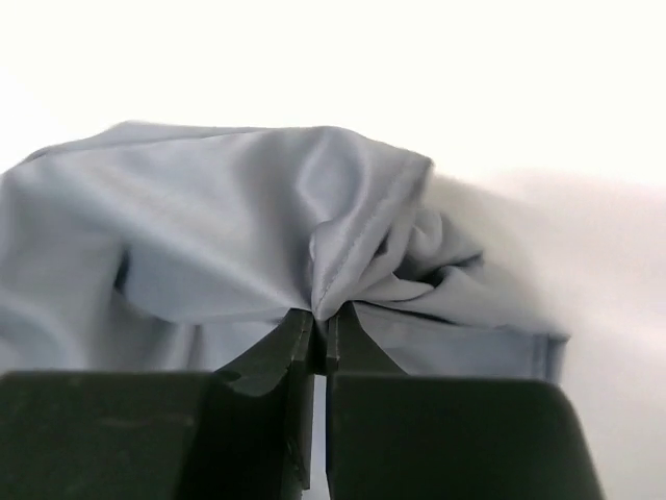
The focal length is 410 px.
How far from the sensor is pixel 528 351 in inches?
8.84

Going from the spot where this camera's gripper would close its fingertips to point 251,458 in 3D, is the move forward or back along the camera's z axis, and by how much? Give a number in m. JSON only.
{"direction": "back", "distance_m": 0.097}

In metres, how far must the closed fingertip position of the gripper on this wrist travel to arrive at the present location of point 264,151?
0.063

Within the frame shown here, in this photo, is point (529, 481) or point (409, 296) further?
point (409, 296)

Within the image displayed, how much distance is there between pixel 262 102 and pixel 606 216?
208 millimetres

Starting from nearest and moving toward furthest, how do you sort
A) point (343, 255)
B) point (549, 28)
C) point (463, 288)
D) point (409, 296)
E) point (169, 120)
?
point (343, 255) → point (409, 296) → point (463, 288) → point (549, 28) → point (169, 120)

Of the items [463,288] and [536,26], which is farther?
[536,26]

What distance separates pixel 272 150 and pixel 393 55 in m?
0.118

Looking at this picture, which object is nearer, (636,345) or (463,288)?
(463,288)

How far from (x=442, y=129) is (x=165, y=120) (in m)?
0.170

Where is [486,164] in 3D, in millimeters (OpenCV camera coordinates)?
(82, -47, 232)

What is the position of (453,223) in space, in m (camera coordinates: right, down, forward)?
(0.058, -0.012, 0.215)

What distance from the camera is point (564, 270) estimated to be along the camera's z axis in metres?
0.229

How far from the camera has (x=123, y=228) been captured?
0.175 meters

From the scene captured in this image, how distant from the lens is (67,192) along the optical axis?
17.9cm

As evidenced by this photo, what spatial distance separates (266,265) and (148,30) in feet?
0.672

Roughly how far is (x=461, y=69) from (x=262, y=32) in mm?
120

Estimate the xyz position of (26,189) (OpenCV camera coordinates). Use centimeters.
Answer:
(-14.4, -2.6, 18.4)

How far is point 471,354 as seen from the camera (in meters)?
0.218

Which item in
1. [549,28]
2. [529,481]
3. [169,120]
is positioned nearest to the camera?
[529,481]

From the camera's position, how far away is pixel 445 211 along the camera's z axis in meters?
0.235

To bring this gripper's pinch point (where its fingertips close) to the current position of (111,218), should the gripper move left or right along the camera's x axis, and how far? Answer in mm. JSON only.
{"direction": "left", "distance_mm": 93}

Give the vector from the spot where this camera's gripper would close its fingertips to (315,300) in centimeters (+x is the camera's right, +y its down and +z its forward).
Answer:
(-0.2, -0.3, -2.9)

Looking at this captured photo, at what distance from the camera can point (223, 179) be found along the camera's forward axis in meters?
0.159

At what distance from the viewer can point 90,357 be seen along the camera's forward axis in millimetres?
198

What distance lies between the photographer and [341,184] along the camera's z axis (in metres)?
0.149
